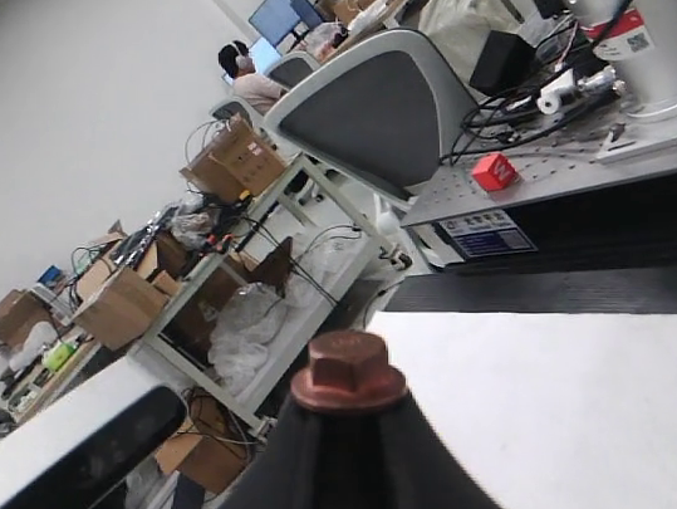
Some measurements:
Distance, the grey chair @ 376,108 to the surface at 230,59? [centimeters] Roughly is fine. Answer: 301cm
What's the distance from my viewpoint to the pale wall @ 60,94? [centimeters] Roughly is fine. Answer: 379cm
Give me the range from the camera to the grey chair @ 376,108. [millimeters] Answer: 1213mm
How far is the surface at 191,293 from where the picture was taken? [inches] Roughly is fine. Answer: 93in
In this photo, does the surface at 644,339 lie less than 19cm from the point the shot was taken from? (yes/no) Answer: no
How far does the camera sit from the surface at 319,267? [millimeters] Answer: 2707mm
